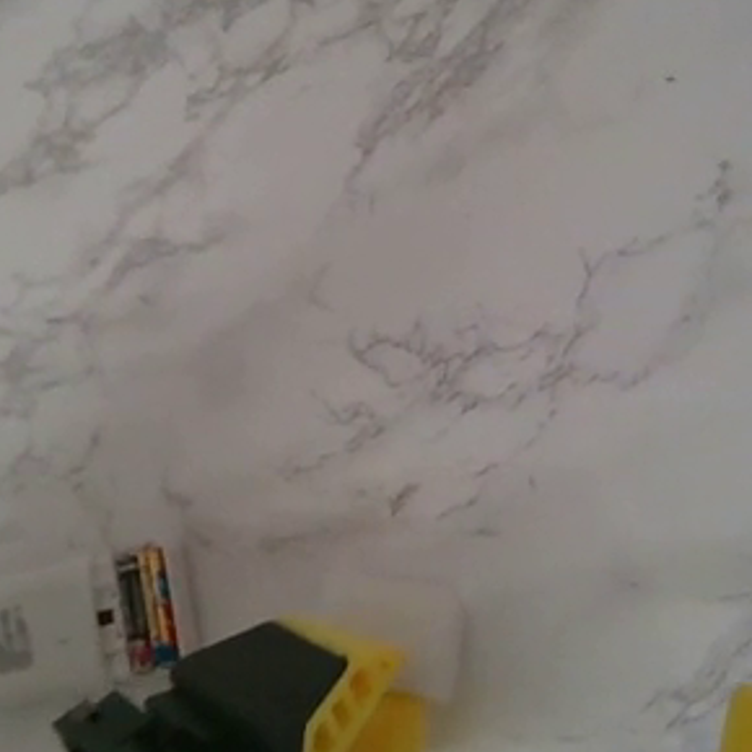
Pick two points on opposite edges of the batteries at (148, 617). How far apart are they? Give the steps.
Physical size ≈ 4.6 cm
Opposite edges: (138, 549), (156, 667)
Size in pixels = √((156 − 138)² + (667 − 549)²) = 119 px
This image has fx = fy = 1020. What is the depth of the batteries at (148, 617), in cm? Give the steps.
Distance from the camera = focal length × physical size ÷ size in pixels = 1020 × 4.6 ÷ 119 = 39.4 cm
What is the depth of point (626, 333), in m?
0.338
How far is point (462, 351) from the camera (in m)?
0.365
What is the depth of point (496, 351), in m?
0.359
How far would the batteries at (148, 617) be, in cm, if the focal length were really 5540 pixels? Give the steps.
Distance from the camera = focal length × physical size ÷ size in pixels = 5540 × 4.6 ÷ 119 = 214.2 cm
